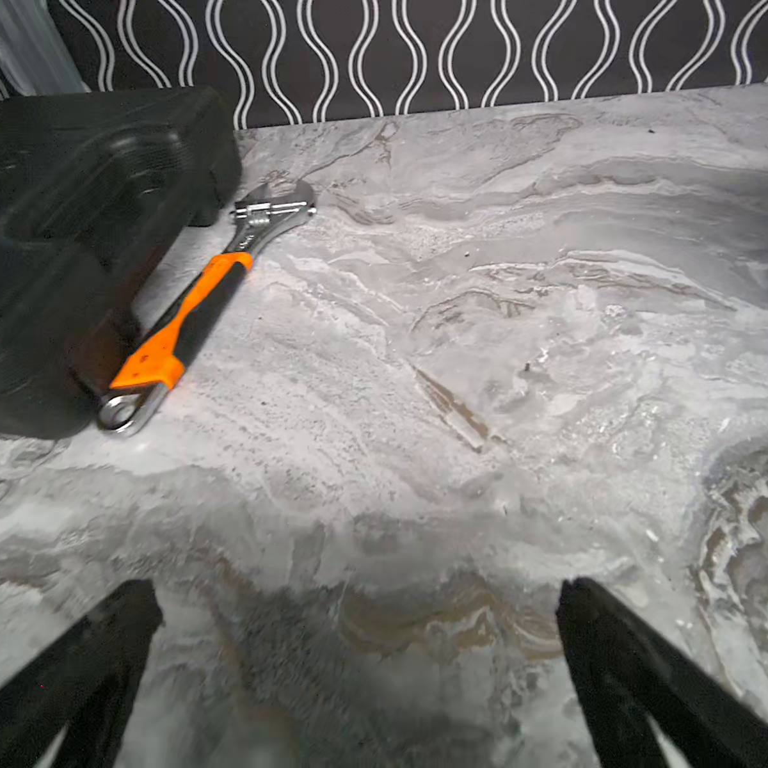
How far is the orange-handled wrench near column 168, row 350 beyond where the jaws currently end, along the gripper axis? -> Approximately 131mm.
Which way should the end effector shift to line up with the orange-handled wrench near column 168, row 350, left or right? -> That's left.
